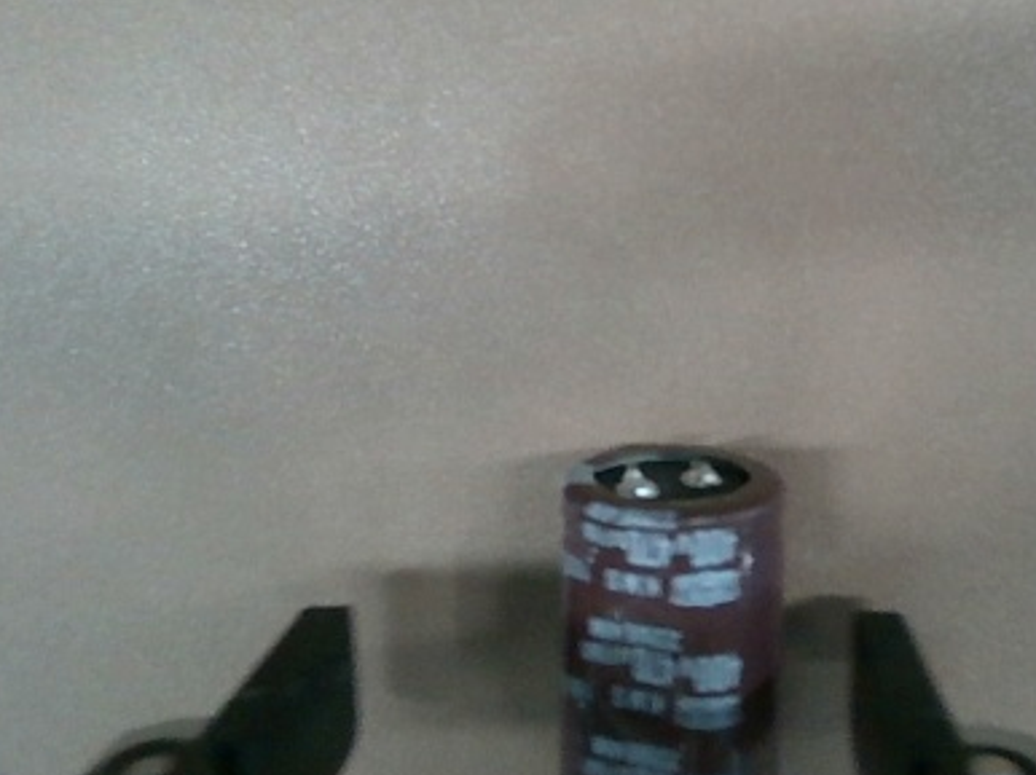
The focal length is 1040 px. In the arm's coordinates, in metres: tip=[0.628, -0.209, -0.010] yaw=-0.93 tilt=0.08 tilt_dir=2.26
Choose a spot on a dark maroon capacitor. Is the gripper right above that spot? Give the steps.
Dark maroon capacitor: pixel (669, 655)
Spot straight below the gripper: (600, 683)
Offset right in the picture ≈ 0.014 m
Offset up in the picture ≈ 0.020 m
Picture right, in the arm's axes = (cos(yaw), sin(yaw)) = (cos(-0.93), sin(-0.93)) = (0.598, -0.802)
Picture up, in the arm's axes = (-sin(yaw), cos(yaw)) = (0.802, 0.598)
Move = offset right × picture right + offset up × picture up = 0.014 × (0.598, -0.802) + 0.020 × (0.802, 0.598) = (0.024, 0.001) m
Goal = tip + move = (0.628, -0.209) + (0.024, 0.001) = (0.652, -0.208) m
Length of the move = √(0.024² + 0.001²) = 0.024 m
Lined up (within 0.02 m)? 0.024 ≥ 0.02, so no
